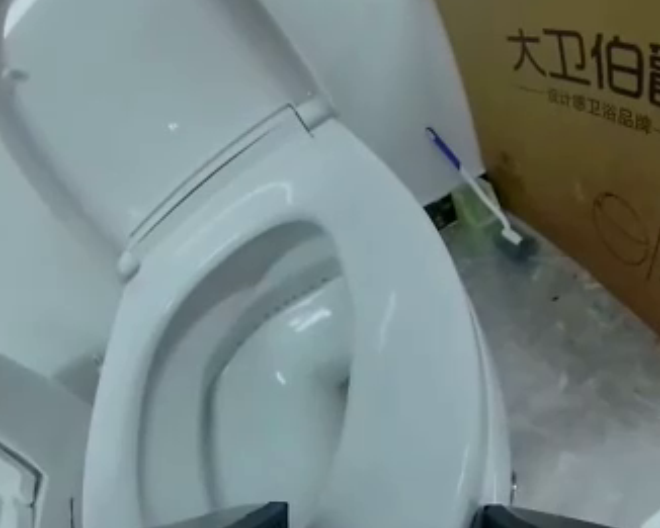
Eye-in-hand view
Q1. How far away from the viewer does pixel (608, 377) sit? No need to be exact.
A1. The camera is 34 cm from pixel (608, 377).

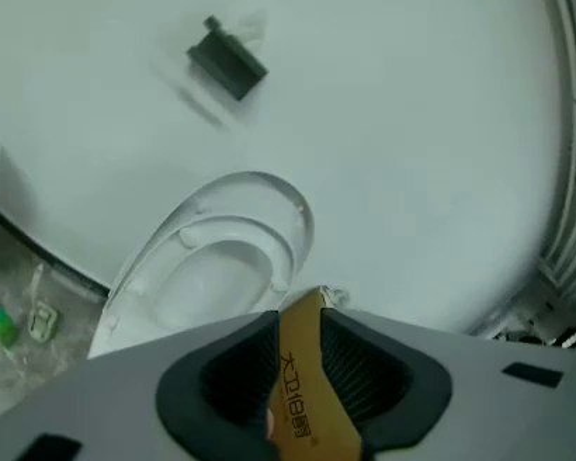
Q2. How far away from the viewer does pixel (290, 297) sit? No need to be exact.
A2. The camera is 97 cm from pixel (290, 297).

